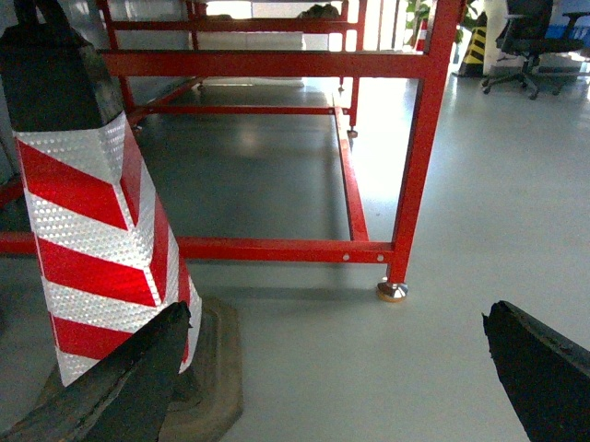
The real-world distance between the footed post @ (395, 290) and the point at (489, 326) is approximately 846 millimetres.
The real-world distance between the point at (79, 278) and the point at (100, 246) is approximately 76 millimetres.
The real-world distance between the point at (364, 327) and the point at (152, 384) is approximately 811 millimetres.
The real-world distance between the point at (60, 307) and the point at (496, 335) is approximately 608 millimetres.
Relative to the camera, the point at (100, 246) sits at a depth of 479 millimetres.
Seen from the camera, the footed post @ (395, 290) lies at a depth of 914 millimetres.
